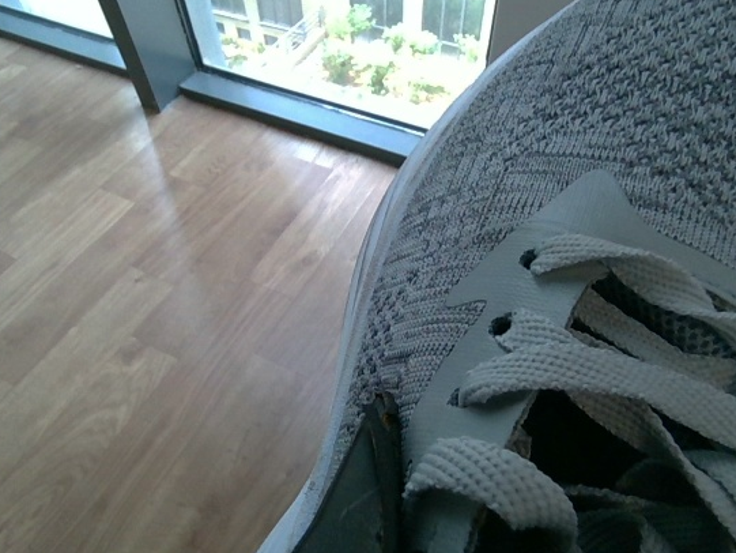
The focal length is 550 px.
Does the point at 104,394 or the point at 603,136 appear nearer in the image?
the point at 603,136

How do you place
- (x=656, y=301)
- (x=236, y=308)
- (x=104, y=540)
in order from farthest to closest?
(x=236, y=308) → (x=104, y=540) → (x=656, y=301)

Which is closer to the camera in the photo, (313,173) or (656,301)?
(656,301)

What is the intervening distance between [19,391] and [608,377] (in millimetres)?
1034

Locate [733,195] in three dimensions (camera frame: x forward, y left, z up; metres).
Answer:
(0.096, -0.064, 0.014)

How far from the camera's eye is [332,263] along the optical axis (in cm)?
107.2

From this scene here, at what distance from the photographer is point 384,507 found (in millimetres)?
66

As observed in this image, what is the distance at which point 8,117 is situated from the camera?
4.675ft

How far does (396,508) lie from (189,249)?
1.092 meters

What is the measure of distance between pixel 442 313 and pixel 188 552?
0.765 m

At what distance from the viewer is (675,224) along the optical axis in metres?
0.097

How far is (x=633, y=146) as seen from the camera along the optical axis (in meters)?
0.105

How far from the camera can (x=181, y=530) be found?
2.404ft

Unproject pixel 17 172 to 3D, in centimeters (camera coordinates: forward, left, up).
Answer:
(127.1, 84.2, 25.0)

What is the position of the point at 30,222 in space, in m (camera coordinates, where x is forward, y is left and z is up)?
(1.153, 0.734, 0.117)

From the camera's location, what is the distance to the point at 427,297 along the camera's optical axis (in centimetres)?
10.0

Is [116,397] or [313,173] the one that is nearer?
[116,397]

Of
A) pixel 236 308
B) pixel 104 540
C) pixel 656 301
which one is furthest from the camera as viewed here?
pixel 236 308

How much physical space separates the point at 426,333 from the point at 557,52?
0.072 m

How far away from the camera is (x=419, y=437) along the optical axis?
0.078 meters

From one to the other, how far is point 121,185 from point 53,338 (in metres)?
0.424

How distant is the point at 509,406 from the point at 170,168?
1.324 m

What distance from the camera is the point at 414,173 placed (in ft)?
0.417
